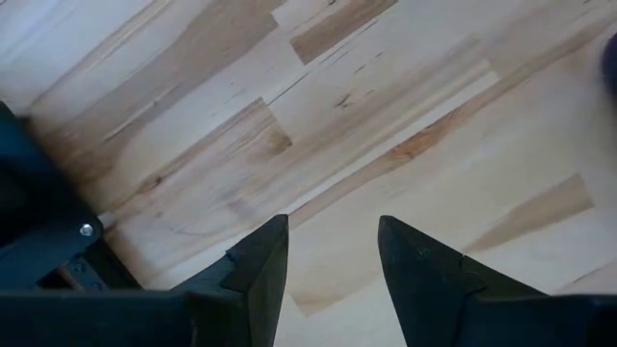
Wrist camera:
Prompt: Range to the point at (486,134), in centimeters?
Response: The depth is 23.7cm.

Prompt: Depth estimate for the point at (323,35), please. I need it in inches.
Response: I'd say 9.0in.

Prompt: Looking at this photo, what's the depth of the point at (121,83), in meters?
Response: Close to 0.240m.

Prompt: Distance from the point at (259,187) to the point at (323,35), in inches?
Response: I'd say 4.9in.

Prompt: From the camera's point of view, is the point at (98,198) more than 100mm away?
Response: Yes.

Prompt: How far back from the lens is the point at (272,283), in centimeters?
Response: Looks like 7.7cm.

